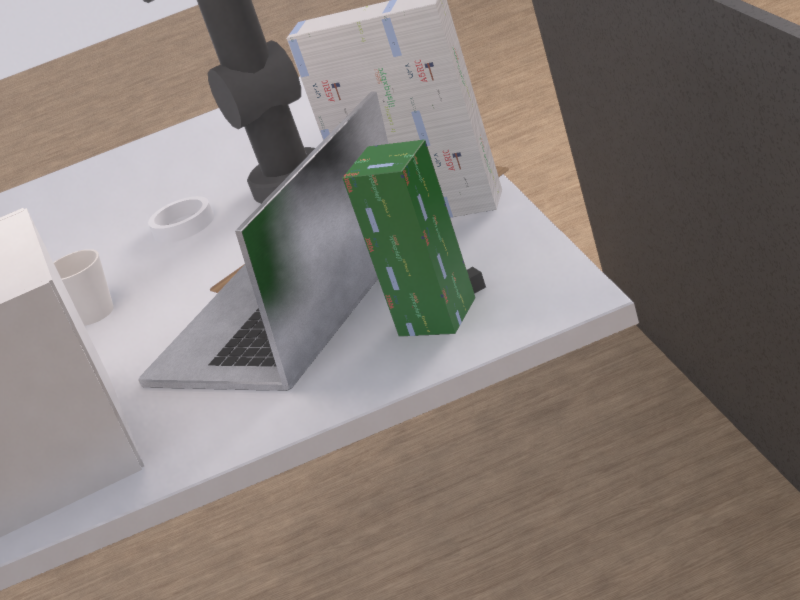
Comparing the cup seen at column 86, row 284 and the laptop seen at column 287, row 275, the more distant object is the cup.
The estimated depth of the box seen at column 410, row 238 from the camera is 142 cm.
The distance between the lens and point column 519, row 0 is 466 cm.
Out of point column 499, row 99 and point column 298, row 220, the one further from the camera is point column 499, row 99.
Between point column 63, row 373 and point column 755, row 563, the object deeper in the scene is point column 755, row 563.
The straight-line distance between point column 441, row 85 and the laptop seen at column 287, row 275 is 34 cm.
